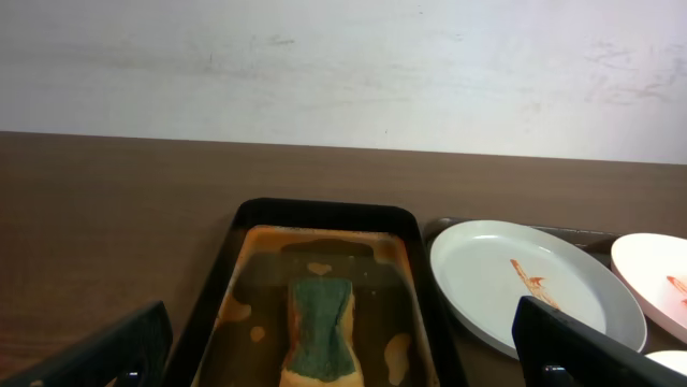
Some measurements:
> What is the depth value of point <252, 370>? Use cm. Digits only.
25.2
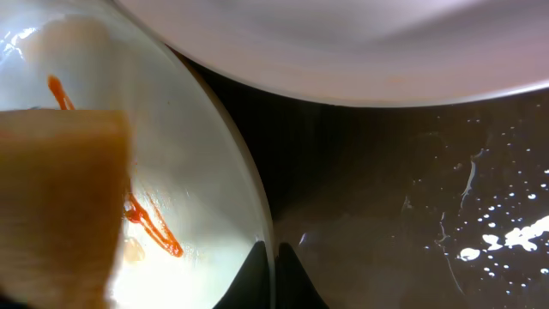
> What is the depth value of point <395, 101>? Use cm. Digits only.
6.7
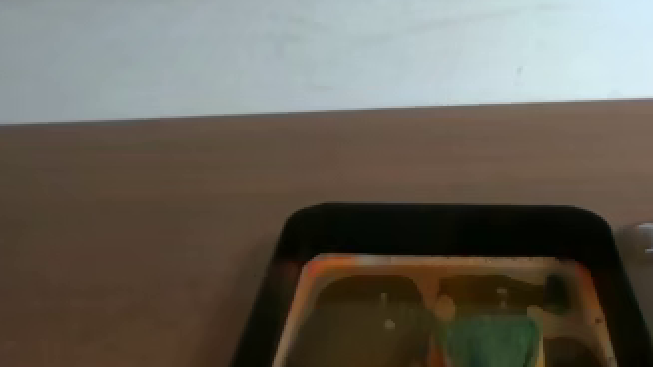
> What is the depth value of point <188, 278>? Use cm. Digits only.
41.8
